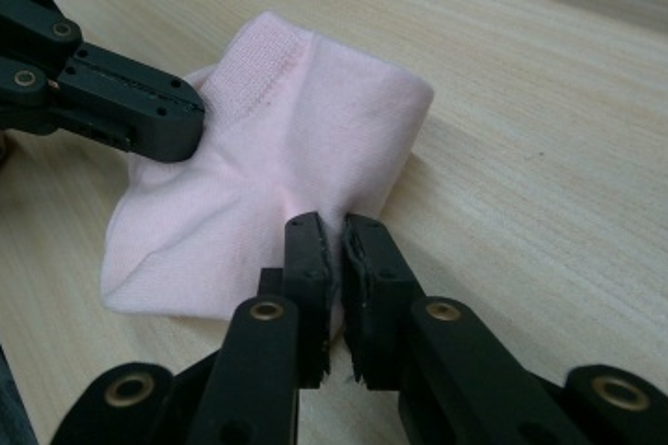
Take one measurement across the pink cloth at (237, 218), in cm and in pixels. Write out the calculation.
Real size ≈ 7.2 cm
Endpoints: (189, 316), (327, 39)
Size in the image = √((327 - 189)² + (316 - 39)²) = 309 px
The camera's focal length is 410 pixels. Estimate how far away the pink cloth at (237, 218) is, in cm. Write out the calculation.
Depth = focal length × real size / size in the image = 410 × 7.2 / 309 = 9.6 cm
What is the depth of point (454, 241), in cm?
10.9
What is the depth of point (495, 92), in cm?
12.3
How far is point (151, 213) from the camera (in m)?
0.105
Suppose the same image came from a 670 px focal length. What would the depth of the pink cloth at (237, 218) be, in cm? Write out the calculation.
Depth = focal length × real size / size in the image = 670 × 7.2 / 309 = 15.6 cm
